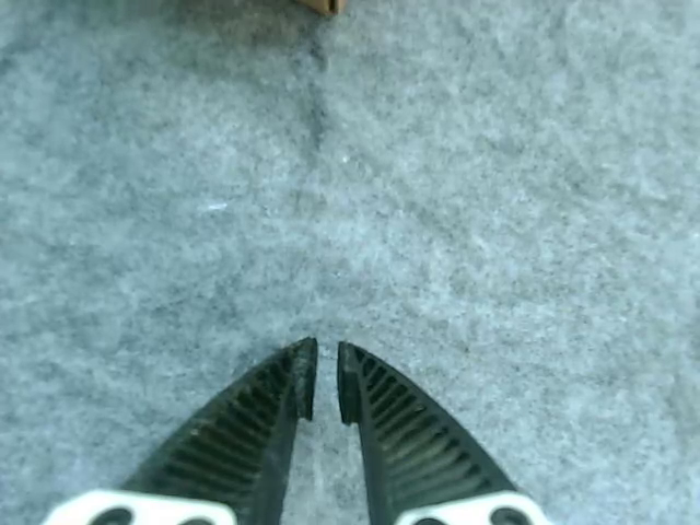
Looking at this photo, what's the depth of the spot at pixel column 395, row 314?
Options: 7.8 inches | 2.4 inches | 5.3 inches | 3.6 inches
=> 5.3 inches
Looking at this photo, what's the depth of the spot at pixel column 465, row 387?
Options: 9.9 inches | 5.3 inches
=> 5.3 inches
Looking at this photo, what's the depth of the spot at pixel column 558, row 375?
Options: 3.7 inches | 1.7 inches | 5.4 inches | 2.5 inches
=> 5.4 inches
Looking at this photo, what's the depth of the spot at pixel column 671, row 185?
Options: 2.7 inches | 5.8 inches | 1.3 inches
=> 5.8 inches
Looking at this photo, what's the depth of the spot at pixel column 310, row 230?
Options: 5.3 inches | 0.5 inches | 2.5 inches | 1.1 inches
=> 5.3 inches
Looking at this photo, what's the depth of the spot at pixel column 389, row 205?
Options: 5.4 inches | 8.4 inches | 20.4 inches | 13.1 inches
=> 5.4 inches
